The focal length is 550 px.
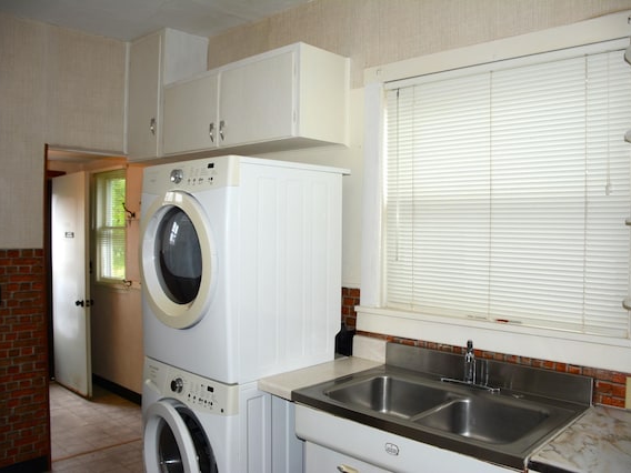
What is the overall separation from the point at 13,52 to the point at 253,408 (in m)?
2.60

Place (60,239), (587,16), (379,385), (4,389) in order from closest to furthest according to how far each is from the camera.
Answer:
(587,16) → (379,385) → (4,389) → (60,239)

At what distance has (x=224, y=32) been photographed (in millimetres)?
3572

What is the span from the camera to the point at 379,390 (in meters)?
2.45

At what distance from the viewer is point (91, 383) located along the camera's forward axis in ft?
16.1

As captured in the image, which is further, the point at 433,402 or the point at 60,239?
the point at 60,239

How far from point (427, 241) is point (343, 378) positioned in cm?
74

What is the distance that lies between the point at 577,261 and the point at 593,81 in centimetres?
69

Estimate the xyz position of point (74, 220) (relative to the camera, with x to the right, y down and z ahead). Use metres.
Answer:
(-2.15, -0.14, 4.95)

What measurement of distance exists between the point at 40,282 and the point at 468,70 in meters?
2.78

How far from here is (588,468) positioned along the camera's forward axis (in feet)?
4.92

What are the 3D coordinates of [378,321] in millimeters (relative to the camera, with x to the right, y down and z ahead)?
(307, 416, 2708)

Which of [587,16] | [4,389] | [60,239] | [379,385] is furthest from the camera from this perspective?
[60,239]

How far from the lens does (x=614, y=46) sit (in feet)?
6.65

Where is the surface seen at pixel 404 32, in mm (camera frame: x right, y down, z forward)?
(427, -973, 2642)

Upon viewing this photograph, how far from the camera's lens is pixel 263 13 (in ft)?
10.6

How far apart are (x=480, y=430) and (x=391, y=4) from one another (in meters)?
1.98

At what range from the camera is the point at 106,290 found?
5188 mm

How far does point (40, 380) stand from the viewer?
3449 millimetres

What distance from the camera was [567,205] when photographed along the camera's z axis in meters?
2.16

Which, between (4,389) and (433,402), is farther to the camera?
(4,389)

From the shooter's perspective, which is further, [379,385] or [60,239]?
[60,239]

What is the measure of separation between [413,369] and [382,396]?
0.21 metres
